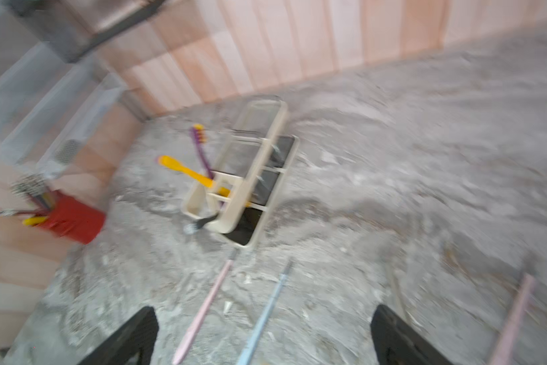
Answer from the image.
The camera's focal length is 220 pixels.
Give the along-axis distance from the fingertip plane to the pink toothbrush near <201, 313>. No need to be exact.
19 centimetres ahead.
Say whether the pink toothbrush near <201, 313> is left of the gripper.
Yes.
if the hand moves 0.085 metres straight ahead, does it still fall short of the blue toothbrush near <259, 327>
Yes.
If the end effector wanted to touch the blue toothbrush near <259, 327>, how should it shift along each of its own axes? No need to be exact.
In the end effector's own frame, reaching the blue toothbrush near <259, 327> takes a move of 1 centimetre to the left, 22 centimetres down and 15 centimetres forward.
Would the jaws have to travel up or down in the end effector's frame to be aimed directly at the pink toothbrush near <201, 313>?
In the end effector's frame, pointing straight at the pink toothbrush near <201, 313> requires the gripper to move down.
